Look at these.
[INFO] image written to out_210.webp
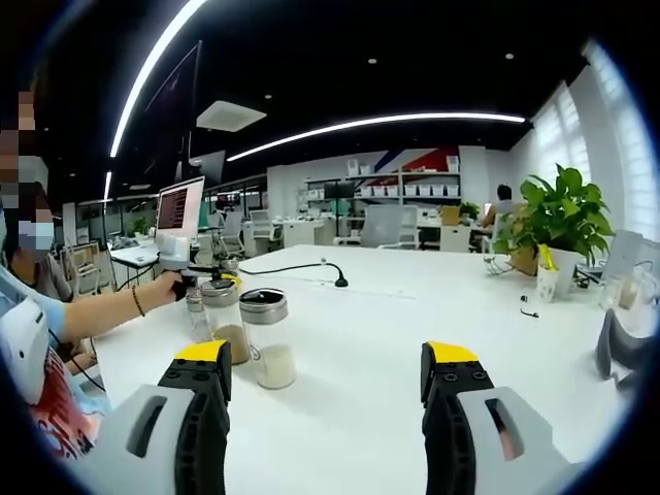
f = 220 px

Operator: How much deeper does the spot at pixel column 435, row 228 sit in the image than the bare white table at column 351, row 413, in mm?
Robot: 2672 mm
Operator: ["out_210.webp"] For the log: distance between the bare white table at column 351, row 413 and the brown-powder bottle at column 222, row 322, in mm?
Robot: 199 mm
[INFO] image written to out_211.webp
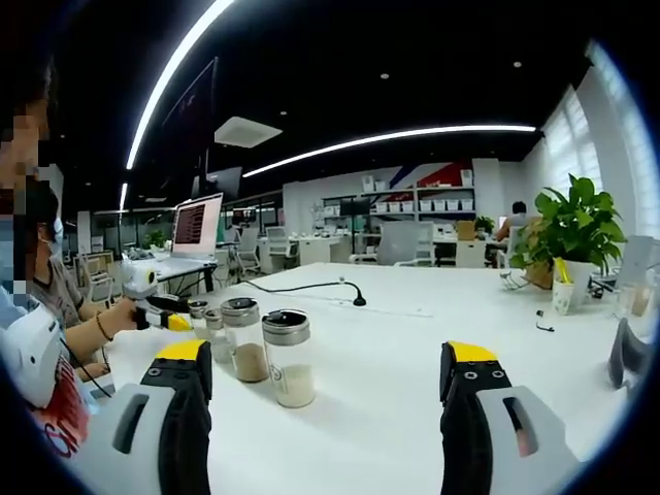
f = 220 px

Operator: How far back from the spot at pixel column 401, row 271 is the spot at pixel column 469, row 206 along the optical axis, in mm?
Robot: 3068 mm
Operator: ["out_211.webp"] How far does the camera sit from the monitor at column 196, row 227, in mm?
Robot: 758 mm
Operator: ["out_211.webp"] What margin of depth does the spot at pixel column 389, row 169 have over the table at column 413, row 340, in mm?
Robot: 4817 mm
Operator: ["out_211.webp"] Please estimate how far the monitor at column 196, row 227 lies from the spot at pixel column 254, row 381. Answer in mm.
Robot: 702 mm
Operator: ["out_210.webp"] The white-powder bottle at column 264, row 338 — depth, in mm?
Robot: 216 mm
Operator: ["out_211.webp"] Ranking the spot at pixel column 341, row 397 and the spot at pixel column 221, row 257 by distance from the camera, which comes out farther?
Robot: The spot at pixel column 221, row 257
